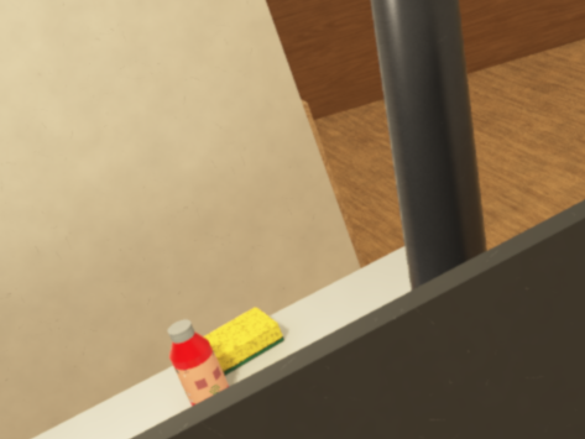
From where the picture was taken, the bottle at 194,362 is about 1.36 metres away.
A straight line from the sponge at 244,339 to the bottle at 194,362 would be 0.11 metres long.
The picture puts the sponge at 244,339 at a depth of 1.46 metres.
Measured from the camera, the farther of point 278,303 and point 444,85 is point 278,303.
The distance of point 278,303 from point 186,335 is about 0.61 metres.
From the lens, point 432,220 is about 1.06 metres away.
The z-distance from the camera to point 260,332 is 1.46 metres.
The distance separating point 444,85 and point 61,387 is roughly 1.06 metres.
